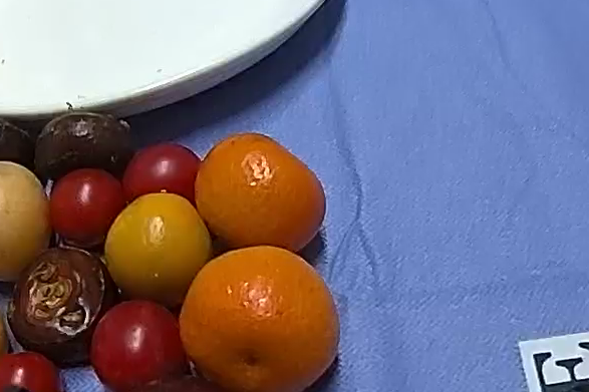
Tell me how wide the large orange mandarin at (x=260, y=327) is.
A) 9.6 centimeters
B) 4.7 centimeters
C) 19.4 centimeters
B
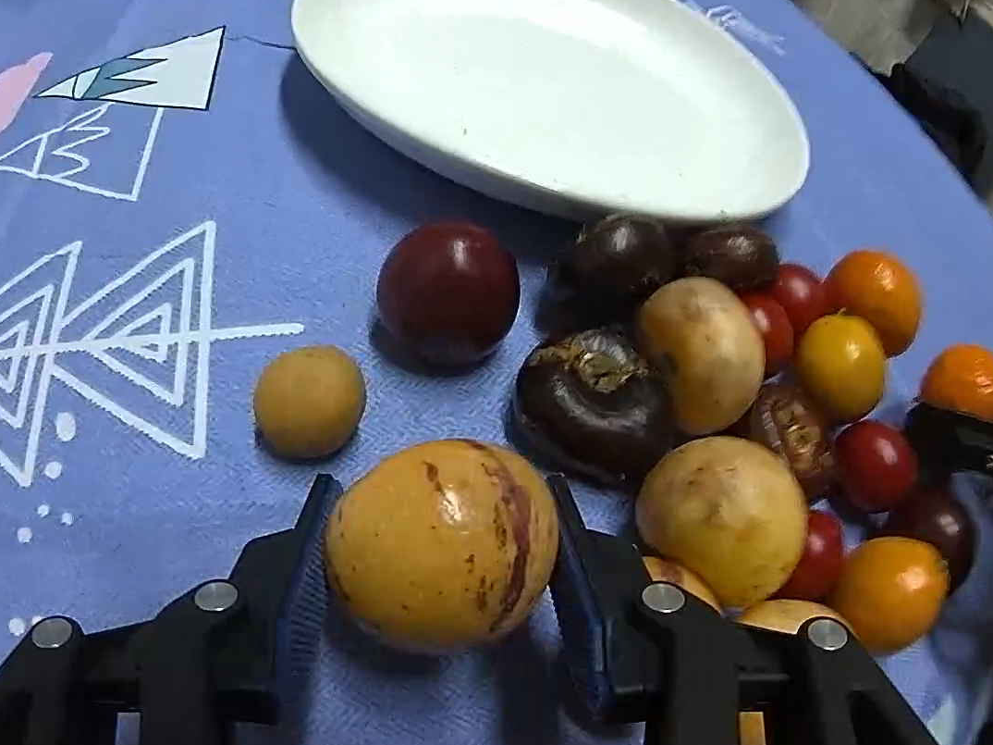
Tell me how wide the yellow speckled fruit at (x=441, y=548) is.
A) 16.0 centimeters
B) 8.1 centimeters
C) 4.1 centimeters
C
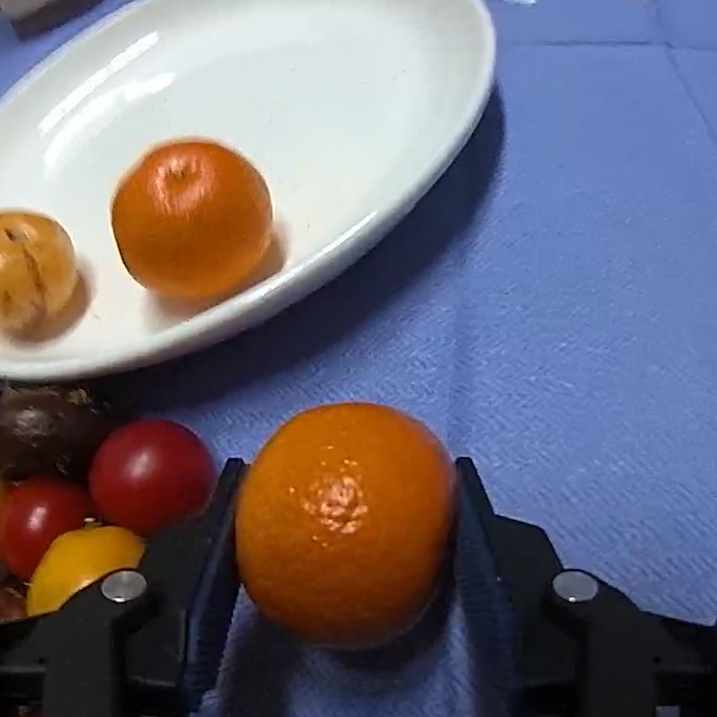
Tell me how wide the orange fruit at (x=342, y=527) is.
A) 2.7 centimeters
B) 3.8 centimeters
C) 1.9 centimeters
B
